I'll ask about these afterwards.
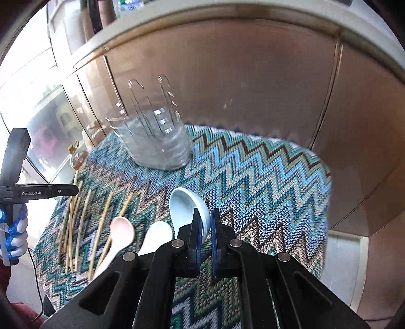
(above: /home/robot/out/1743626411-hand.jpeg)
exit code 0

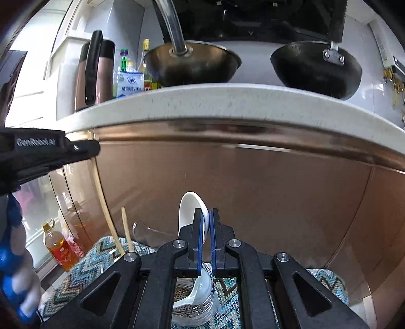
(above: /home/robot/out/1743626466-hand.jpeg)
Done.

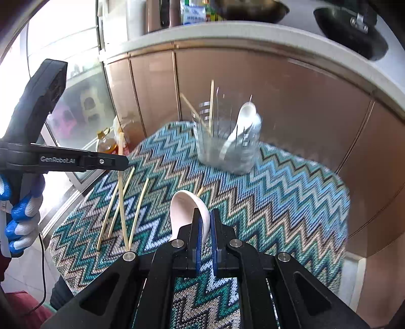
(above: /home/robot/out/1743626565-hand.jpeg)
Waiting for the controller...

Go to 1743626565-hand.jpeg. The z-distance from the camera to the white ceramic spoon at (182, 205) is 13.4 centimetres.
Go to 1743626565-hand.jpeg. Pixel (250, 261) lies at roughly 6.5 centimetres from the camera.
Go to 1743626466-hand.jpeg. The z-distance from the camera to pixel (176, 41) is 26.2 centimetres.
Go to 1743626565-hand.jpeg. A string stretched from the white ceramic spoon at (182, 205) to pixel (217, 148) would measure 20.8 centimetres.
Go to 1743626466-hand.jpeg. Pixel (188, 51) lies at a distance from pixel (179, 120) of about 24.7 centimetres.
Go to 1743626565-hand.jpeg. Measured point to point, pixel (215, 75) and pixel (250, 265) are 44.0 centimetres apart.
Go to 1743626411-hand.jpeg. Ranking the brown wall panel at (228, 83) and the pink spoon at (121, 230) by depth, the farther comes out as the brown wall panel.
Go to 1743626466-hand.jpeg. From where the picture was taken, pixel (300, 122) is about 16.3 centimetres away.
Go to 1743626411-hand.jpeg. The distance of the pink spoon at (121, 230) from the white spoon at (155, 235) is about 6.3 centimetres.
